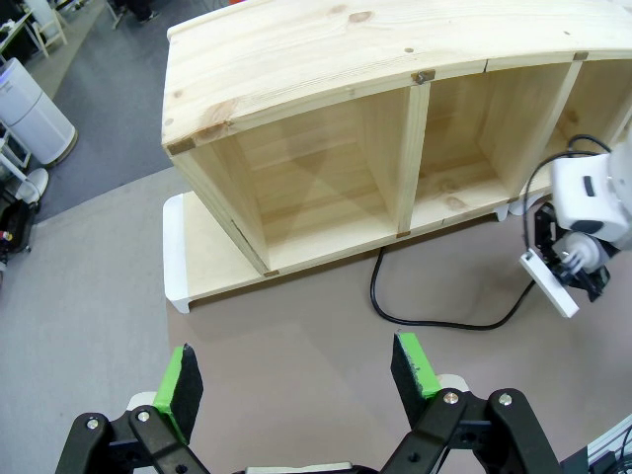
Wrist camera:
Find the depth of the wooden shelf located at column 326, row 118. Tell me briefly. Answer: The depth of the wooden shelf located at column 326, row 118 is 50.2 centimeters.
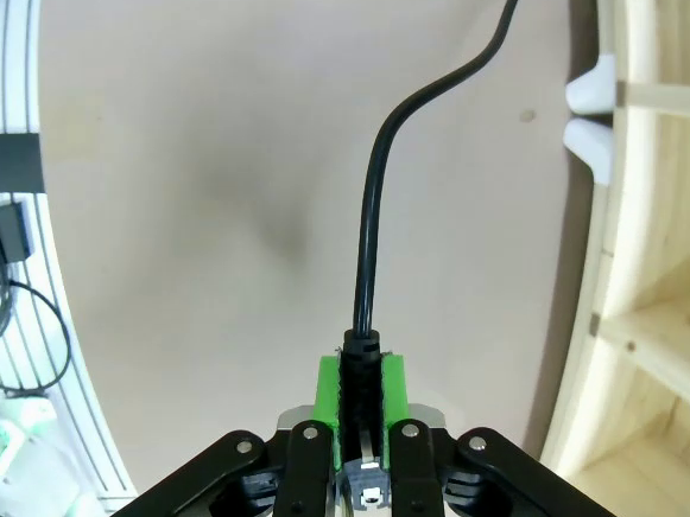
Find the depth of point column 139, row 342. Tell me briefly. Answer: The depth of point column 139, row 342 is 28.1 centimeters.
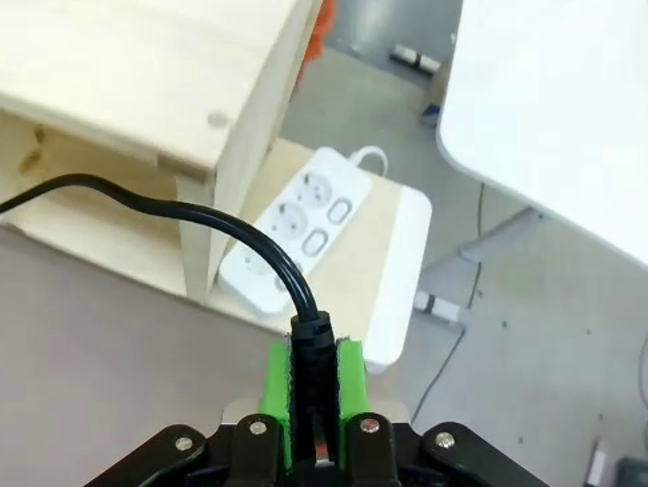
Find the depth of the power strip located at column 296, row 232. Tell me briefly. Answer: The depth of the power strip located at column 296, row 232 is 45.1 centimeters.
